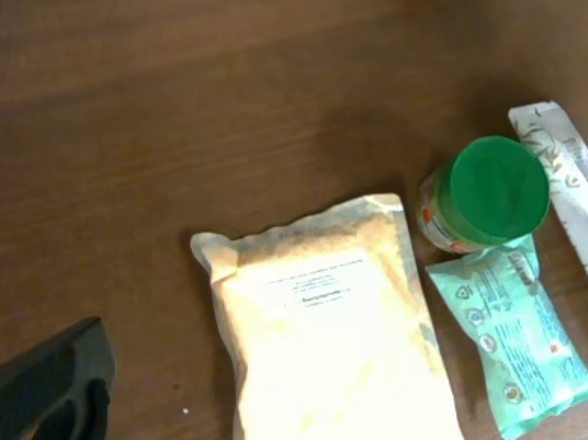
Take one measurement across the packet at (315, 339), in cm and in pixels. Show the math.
Actual size: about 13.3 cm
Edges: (234, 358), (428, 314)
Size in the image = sqrt((428 - 234)^2 + (358 - 314)^2) = 199 px
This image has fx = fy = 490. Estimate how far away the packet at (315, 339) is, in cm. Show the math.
Distance from the camera = focal length * actual size / size in the image = 490 * 13.3 / 199 = 32.7 cm
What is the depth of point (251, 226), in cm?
35.4
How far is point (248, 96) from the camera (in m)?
0.380
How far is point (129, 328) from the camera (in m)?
0.324
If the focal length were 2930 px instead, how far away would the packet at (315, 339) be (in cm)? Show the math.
Distance from the camera = focal length * actual size / size in the image = 2930 * 13.3 / 199 = 195.8 cm
